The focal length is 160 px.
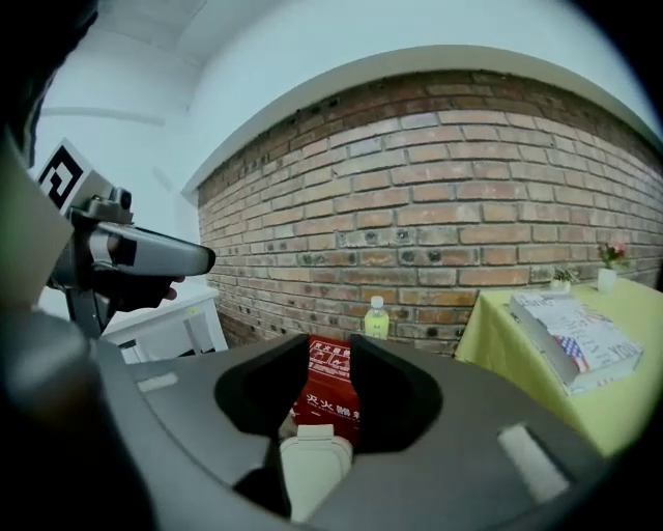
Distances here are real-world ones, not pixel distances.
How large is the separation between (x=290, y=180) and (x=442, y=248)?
1.893ft

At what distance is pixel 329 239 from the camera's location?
0.529 m

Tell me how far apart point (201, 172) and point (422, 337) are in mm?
1382

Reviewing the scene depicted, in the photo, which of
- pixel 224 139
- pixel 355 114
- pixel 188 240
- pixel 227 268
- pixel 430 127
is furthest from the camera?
pixel 188 240

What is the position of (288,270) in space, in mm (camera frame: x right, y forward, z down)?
(-172, 634, 43)

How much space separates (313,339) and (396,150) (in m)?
0.711

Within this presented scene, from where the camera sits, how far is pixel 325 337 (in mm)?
575

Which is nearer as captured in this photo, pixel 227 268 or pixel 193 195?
pixel 227 268

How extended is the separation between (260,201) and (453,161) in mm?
740

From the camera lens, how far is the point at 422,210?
0.387m

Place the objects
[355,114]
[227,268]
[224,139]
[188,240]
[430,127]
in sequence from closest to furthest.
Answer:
[430,127] < [355,114] < [224,139] < [227,268] < [188,240]

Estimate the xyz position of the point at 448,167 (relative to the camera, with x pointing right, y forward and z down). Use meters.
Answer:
(0.325, 0.334, -0.254)

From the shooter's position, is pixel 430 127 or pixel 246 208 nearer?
pixel 430 127

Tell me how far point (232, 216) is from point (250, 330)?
0.690 metres

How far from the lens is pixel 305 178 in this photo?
1.770ft

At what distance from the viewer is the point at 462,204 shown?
0.335 metres

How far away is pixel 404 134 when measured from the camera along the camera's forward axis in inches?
14.42

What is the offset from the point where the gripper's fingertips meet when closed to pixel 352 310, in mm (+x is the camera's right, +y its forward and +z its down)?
(86, 420, 124)

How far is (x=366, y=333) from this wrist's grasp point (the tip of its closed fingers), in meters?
0.351

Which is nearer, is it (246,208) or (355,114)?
(355,114)

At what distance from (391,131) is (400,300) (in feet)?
1.712

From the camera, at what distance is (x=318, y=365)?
1.446ft

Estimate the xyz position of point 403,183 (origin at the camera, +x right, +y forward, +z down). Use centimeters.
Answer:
(21.0, 39.7, -21.9)

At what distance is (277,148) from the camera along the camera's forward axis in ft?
1.897

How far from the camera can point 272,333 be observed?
75.6 cm

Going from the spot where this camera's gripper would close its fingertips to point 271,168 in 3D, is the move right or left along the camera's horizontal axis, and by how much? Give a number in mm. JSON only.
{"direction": "left", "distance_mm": 246}

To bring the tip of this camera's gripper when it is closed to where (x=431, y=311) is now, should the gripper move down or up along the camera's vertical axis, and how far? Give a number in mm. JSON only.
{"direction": "down", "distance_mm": 102}
